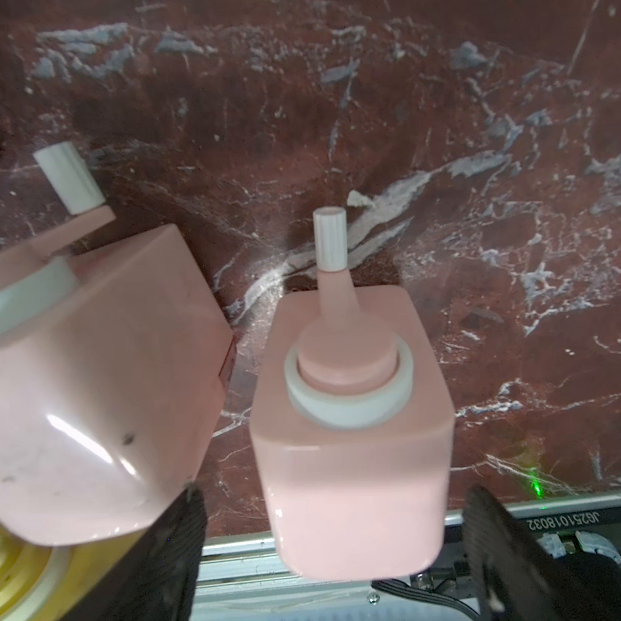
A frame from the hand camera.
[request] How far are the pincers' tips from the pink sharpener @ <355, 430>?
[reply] About 1.0 inches.
